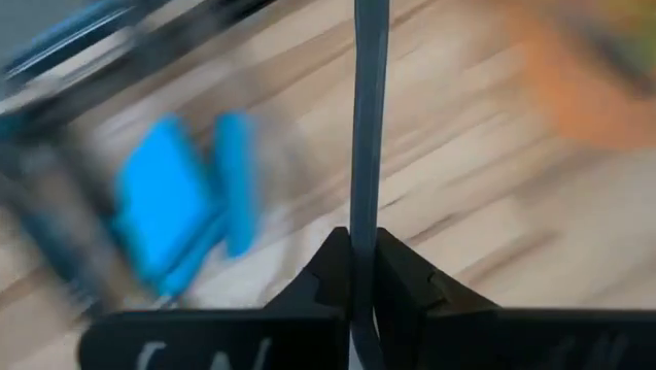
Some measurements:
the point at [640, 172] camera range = 31 cm
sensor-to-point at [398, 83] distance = 29 cm
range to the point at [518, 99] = 30 cm
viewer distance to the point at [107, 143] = 28 cm
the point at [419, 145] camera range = 30 cm
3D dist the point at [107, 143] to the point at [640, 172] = 49 cm
